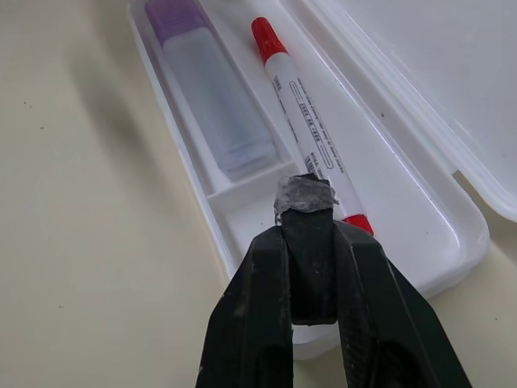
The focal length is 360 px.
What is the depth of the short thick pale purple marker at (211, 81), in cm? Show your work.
Actual size ≈ 2.9 cm
Edges: (185, 95), (235, 70)
Apparent size = √((235 - 185)² + (95 - 70)²) = 56 px
Distance = focal length · actual size / apparent size = 360 · 2.9 / 56 = 18.6 cm
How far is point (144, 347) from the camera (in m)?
0.133
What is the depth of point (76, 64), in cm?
20.3
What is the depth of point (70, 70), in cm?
20.1
